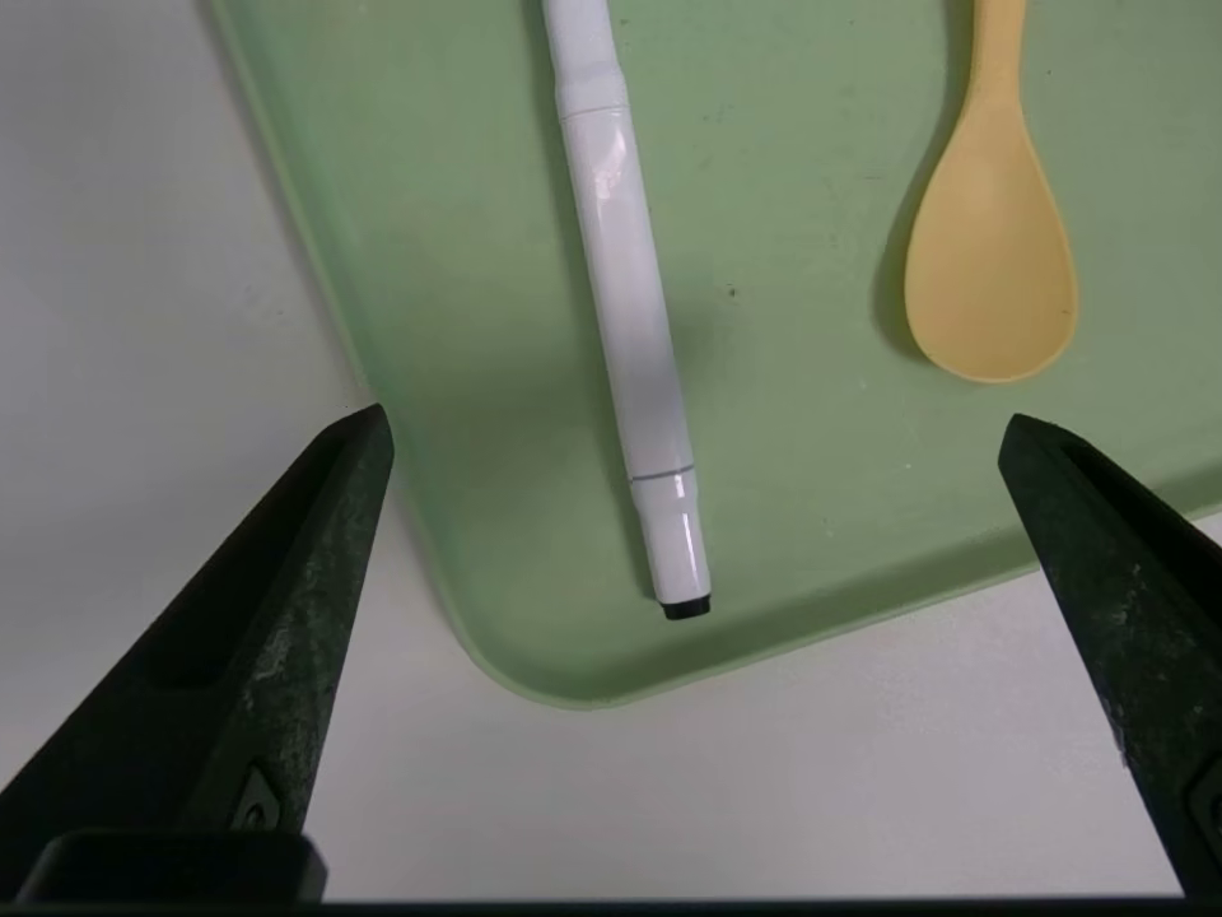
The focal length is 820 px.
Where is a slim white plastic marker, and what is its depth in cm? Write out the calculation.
Position in the image: (596, 116)
Opposite edges: (597, 312), (663, 300)
Apparent span = √((663 - 597)² + (312 - 300)²) = 67 px
True span ≈ 1.5 cm
Distance from the camera = focal length × true span / apparent span = 820 × 1.5 / 67 = 18.4 cm
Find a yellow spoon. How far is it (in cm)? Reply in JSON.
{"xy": [992, 294], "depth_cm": 19.1}
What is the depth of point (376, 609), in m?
0.207
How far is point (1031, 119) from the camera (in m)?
0.191
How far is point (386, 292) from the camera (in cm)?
19.0
